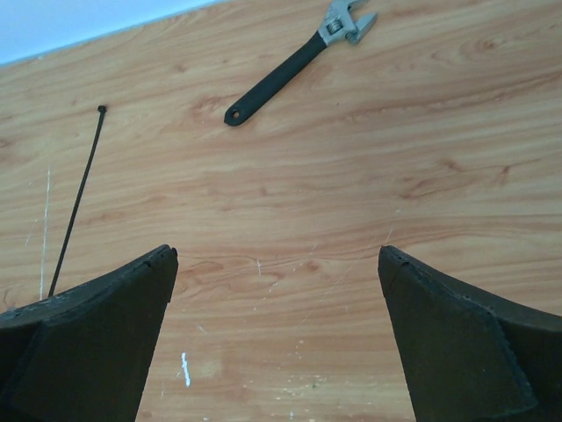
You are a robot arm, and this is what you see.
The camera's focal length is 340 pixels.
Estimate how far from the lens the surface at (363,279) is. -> Somewhere near 26.9 cm.
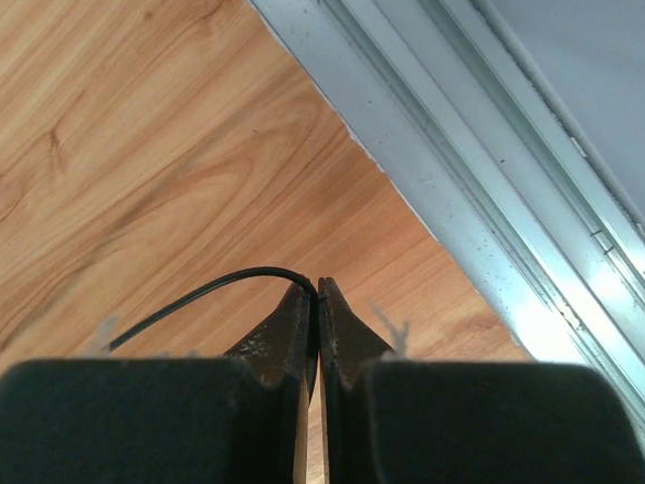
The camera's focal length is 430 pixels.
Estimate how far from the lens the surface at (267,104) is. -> Somewhere near 17.0 cm.
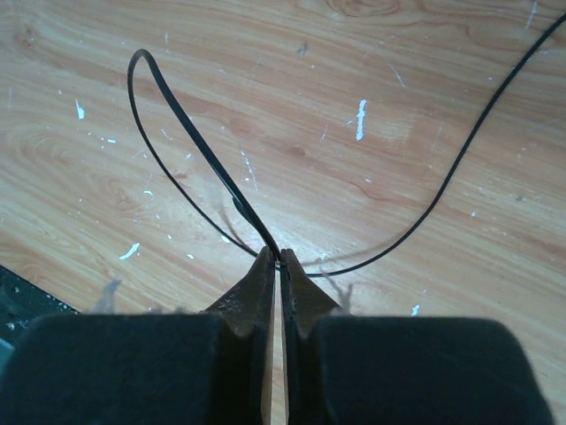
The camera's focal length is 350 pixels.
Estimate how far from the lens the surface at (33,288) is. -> Somewhere near 41.2 cm.
